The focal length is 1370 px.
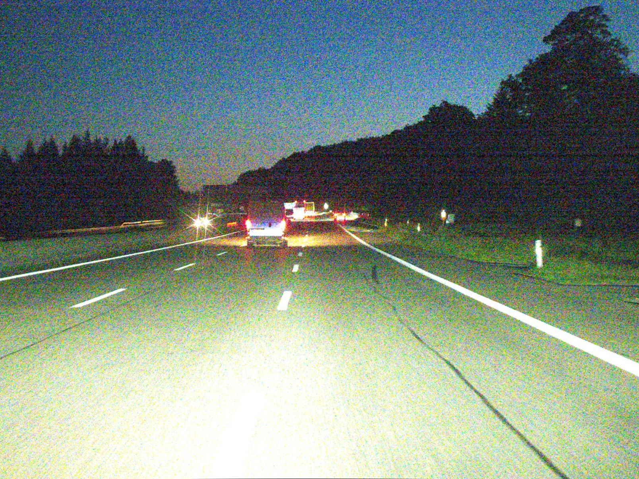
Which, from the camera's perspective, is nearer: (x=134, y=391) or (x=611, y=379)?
(x=134, y=391)

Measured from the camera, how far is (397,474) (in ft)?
28.0

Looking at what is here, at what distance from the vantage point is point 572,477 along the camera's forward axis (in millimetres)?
8483

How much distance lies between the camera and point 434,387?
1296 cm

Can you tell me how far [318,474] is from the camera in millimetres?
8502

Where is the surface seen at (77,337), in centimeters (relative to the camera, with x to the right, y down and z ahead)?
(-318, 128, 1794)

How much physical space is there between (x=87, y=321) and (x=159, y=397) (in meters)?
8.78

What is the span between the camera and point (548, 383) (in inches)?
525

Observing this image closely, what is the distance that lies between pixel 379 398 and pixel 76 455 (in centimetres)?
378

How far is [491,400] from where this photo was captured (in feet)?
39.6

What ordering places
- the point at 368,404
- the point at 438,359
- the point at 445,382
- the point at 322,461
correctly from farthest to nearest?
1. the point at 438,359
2. the point at 445,382
3. the point at 368,404
4. the point at 322,461

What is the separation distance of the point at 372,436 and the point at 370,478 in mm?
1644

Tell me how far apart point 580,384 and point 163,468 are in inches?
234

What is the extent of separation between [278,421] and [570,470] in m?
2.77

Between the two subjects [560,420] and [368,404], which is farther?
[368,404]

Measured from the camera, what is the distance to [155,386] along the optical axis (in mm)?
12827

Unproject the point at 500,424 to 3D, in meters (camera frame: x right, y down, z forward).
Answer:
(1.39, 1.41, 10.51)

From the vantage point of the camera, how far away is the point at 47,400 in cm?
1166

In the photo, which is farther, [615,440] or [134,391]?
[134,391]

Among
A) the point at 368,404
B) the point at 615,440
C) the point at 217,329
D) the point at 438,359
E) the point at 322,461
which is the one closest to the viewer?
the point at 322,461

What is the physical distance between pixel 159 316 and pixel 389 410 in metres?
10.8

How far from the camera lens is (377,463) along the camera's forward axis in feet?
29.2

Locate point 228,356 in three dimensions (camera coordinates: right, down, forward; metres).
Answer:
(-1.04, 1.33, 15.64)
